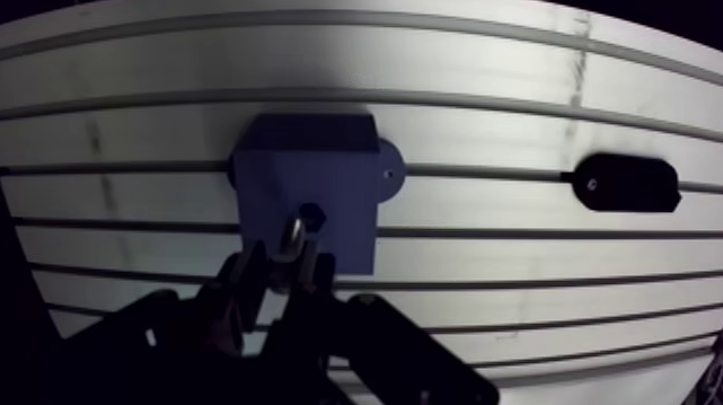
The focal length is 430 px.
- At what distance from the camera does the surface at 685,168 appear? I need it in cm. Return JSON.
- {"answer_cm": 29.5}
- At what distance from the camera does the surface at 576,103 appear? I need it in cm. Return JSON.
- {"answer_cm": 27.2}
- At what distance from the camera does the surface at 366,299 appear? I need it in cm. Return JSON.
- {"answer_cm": 13.2}
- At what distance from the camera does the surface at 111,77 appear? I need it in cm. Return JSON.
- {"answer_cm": 25.4}
